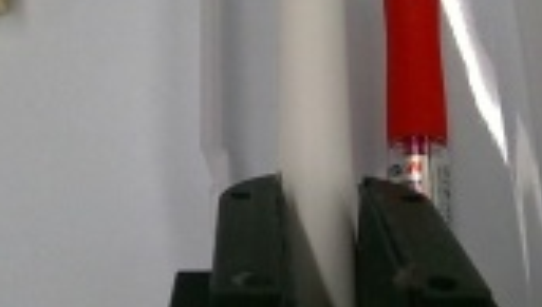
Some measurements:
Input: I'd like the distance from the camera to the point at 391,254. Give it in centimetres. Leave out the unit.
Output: 7.7
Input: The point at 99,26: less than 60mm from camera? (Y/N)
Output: N
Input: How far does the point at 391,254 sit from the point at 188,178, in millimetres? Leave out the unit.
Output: 71
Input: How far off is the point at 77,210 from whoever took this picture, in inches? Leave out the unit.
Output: 5.5
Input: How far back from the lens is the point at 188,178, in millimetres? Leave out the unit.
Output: 141
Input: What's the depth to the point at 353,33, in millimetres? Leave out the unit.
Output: 153
